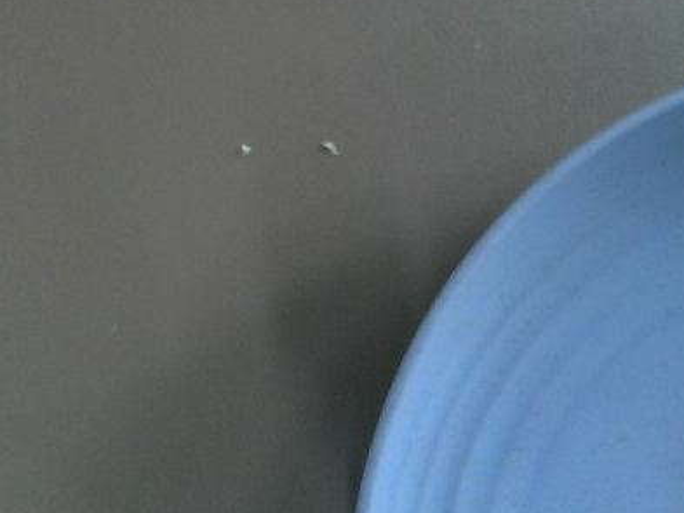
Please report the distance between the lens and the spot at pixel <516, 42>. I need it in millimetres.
about 175 millimetres

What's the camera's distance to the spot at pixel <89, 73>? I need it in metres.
about 0.159 metres

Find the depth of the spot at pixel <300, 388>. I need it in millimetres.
about 172 millimetres

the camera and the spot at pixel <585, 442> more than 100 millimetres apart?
yes

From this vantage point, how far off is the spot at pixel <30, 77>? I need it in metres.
about 0.157 metres

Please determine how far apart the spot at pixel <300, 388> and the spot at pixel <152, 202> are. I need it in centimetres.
about 5.0 centimetres

